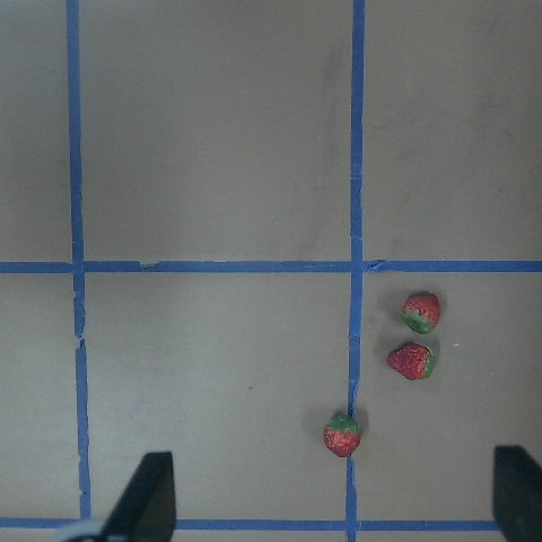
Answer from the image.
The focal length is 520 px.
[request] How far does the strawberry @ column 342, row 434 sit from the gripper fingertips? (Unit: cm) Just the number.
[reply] 29.4
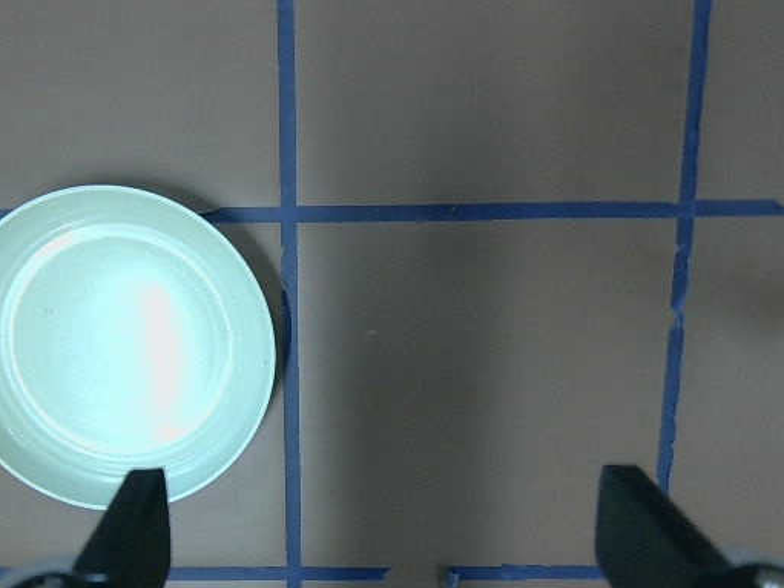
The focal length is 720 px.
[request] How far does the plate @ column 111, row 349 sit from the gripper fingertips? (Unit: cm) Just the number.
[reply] 32.1
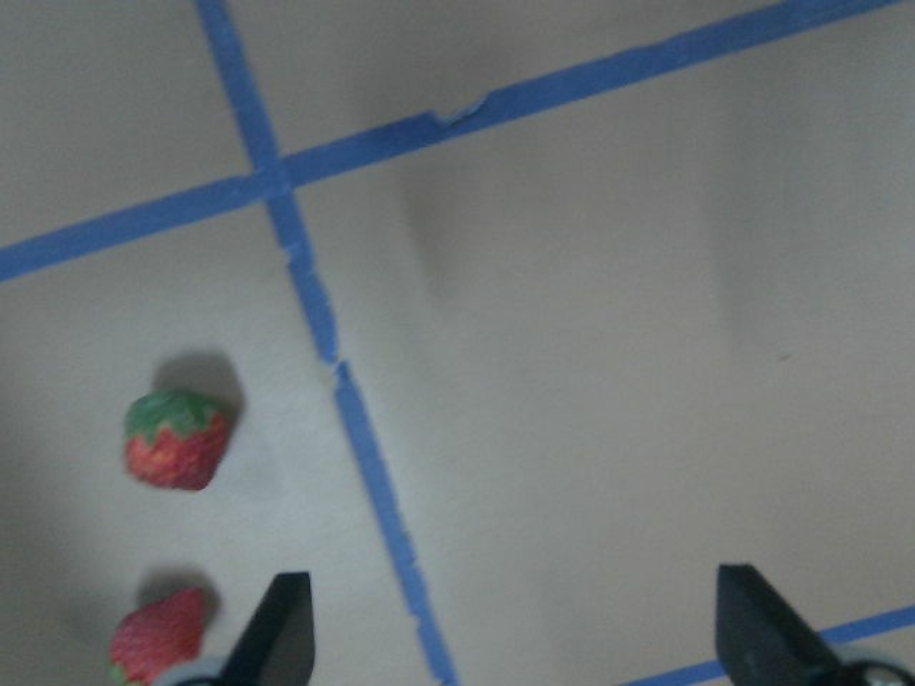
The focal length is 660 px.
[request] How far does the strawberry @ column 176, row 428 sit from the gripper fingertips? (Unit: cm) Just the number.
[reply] 11.3
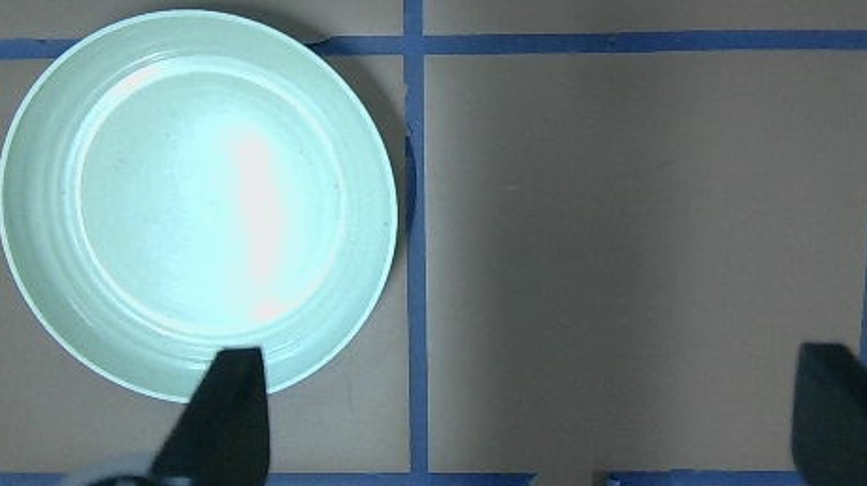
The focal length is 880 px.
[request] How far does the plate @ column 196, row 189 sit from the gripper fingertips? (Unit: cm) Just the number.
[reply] 32.6
